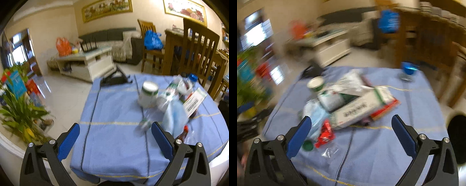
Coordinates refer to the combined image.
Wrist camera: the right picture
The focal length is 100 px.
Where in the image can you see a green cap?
(308, 146)

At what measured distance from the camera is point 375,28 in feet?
4.178

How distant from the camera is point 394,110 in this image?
0.265 meters

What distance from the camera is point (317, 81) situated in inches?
11.91

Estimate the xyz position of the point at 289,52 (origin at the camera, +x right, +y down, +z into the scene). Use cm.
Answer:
(-185.6, -117.7, 234.6)

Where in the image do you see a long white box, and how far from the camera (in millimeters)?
(358, 111), 225 millimeters

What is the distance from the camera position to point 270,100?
1030 millimetres

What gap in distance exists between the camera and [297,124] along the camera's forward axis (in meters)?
0.274

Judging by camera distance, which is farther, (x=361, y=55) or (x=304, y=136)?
(x=361, y=55)

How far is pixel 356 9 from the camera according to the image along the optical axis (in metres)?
1.764

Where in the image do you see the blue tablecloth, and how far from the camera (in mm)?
(382, 153), 188 mm

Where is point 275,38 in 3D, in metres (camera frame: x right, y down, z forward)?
(-2.299, -1.603, 2.009)

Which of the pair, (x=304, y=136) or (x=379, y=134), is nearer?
(x=304, y=136)

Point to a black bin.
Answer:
(459, 138)

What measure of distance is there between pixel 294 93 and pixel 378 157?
400 millimetres

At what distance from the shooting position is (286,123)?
0.916 ft

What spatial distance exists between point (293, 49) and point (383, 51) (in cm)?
187.0

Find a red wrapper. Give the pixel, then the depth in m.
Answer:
(326, 134), 0.209 m

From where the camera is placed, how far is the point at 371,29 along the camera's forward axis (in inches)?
52.07

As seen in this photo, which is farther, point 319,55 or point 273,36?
point 273,36

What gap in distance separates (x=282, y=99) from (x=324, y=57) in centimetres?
107.2

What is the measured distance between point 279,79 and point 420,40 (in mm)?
2084
